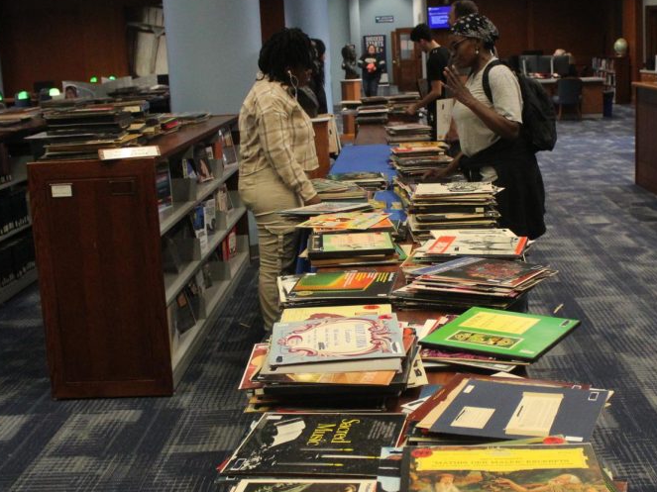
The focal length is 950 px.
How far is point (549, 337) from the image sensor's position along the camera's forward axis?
211 centimetres

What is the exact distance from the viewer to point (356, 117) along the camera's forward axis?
8.78m

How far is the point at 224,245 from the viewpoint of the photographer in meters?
6.30

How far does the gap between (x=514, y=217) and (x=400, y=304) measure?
1.88 metres

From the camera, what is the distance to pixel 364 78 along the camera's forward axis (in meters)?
13.4

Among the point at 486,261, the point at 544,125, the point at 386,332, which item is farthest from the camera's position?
the point at 544,125

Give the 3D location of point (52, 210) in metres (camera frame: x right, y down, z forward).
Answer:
(-1.21, -0.16, 4.29)

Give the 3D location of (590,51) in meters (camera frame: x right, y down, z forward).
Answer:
(6.08, -4.51, 21.91)

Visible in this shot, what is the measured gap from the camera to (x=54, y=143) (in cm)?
434

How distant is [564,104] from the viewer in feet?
58.8

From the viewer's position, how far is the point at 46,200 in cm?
429

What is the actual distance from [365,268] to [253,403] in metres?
0.97

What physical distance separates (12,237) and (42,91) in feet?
18.8

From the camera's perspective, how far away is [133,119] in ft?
16.3

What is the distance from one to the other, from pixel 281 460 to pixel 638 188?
884 cm

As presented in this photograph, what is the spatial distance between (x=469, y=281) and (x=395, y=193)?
1.93 meters

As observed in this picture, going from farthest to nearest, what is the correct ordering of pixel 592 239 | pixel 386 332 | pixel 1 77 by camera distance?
pixel 1 77 → pixel 592 239 → pixel 386 332

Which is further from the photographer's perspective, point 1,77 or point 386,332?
point 1,77

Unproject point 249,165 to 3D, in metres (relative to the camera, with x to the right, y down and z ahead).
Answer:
(-0.38, -0.39, 4.68)

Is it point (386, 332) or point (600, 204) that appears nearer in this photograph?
point (386, 332)

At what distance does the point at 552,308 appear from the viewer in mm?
5404

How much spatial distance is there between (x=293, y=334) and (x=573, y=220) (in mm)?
6569

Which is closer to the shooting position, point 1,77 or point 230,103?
point 230,103
